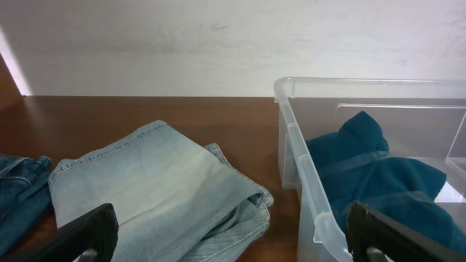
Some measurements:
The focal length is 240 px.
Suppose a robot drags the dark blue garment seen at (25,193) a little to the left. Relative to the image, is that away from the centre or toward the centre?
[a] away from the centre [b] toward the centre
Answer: a
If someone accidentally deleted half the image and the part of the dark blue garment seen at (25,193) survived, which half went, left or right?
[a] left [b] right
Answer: b
